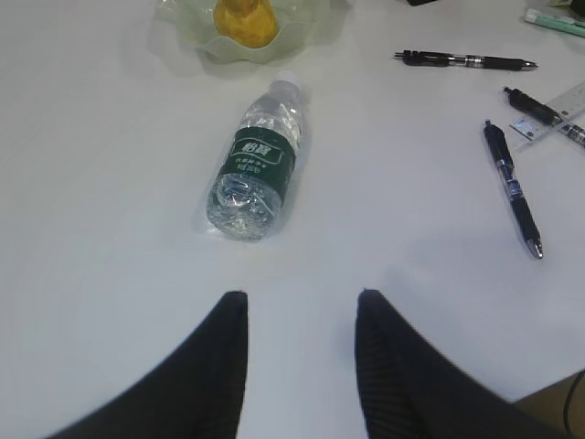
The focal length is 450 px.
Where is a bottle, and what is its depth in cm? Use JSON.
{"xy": [249, 191], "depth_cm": 36.1}
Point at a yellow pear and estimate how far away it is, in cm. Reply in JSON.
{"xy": [244, 20], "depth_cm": 49.7}
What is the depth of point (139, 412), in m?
0.066
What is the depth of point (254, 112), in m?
0.418
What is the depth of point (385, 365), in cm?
8.9
